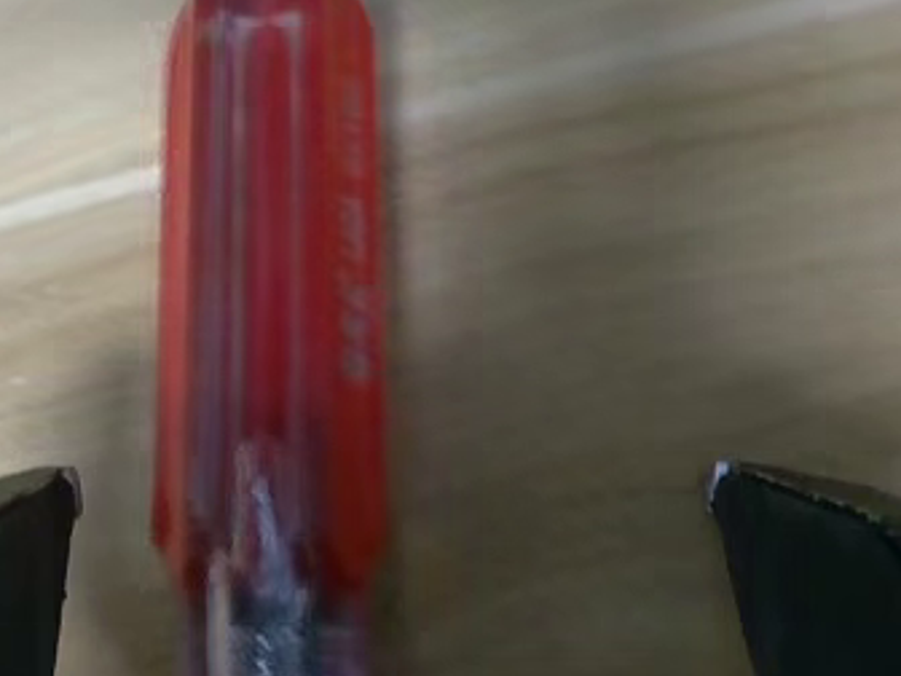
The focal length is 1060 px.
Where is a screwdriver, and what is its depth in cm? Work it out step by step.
Position in the image: (272, 462)
Edges: (156, 446), (384, 446)
Size in the image = 384 - 156 = 228 px
Real size ≈ 2.3 cm
Distance from the camera = focal length × real size / size in the image = 1060 × 2.3 / 228 = 10.7 cm
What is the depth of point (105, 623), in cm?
11.8
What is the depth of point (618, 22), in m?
0.123
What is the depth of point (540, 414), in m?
0.113
